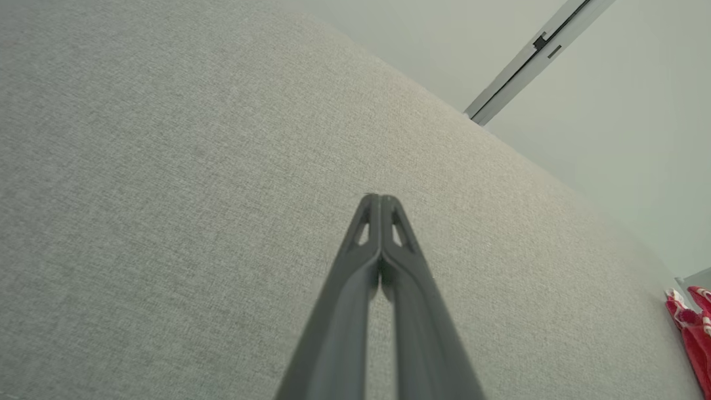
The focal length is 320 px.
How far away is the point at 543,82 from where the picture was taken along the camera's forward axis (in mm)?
758

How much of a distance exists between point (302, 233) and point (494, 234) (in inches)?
8.06

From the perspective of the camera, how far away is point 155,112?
8.65 inches

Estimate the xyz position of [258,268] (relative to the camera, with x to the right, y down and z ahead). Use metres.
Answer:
(-0.058, 0.042, 0.197)

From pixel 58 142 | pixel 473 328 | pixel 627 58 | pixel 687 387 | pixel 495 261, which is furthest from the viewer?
pixel 627 58

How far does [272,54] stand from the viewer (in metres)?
0.32

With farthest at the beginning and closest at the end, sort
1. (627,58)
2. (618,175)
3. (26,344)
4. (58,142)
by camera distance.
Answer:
1. (618,175)
2. (627,58)
3. (58,142)
4. (26,344)

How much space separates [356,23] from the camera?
2.453 ft

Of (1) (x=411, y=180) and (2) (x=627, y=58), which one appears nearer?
(1) (x=411, y=180)

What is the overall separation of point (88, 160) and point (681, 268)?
1581 mm

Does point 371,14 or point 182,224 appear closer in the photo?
point 182,224

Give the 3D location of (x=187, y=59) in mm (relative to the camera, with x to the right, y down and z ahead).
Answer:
(-138, -116, 261)

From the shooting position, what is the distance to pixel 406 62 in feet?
2.59

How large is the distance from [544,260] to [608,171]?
0.76 m

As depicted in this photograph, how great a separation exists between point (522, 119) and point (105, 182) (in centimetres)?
90.4

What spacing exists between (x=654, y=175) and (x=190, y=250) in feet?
3.80

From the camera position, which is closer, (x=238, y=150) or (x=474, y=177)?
(x=238, y=150)

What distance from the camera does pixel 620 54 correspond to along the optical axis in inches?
26.71

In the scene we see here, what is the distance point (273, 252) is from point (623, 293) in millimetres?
454

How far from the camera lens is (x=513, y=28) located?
0.69m

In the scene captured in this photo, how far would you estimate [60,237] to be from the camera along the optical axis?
162mm

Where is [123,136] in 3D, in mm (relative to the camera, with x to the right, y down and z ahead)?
(-145, -40, 200)

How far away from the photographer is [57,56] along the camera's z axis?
211 mm
